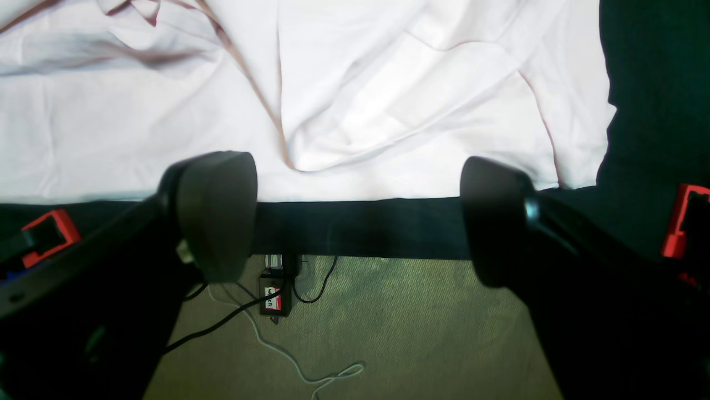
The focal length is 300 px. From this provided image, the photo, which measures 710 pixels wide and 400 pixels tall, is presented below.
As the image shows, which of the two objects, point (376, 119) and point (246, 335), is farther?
point (246, 335)

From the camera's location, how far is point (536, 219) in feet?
0.210

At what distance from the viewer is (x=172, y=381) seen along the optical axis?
3.449ft

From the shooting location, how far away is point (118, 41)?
164mm

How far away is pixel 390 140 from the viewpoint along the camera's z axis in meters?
0.178

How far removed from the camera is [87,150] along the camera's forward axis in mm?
201

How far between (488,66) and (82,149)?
0.258 meters

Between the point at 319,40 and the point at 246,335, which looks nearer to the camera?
the point at 319,40

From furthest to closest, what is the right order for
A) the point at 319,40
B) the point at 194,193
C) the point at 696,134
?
the point at 696,134 → the point at 319,40 → the point at 194,193

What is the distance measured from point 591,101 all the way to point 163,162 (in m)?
0.281

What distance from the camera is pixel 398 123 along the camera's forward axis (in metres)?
0.179

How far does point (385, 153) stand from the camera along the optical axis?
193 millimetres

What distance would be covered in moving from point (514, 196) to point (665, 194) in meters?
0.269

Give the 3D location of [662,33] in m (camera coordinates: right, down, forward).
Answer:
(0.212, -0.115, 0.205)

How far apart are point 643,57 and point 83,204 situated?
404 millimetres

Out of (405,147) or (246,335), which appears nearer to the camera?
(405,147)

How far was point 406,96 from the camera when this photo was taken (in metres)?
0.180

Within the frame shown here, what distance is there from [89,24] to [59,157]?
0.089 meters

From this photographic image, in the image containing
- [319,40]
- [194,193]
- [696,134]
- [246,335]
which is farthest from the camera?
[246,335]

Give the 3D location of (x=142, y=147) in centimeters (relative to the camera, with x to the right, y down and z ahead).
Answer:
(-13.9, -3.5, 19.8)

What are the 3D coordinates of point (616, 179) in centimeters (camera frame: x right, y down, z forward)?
(20.0, -1.6, 23.1)

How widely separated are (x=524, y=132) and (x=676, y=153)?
0.146 m

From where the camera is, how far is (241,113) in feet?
0.634
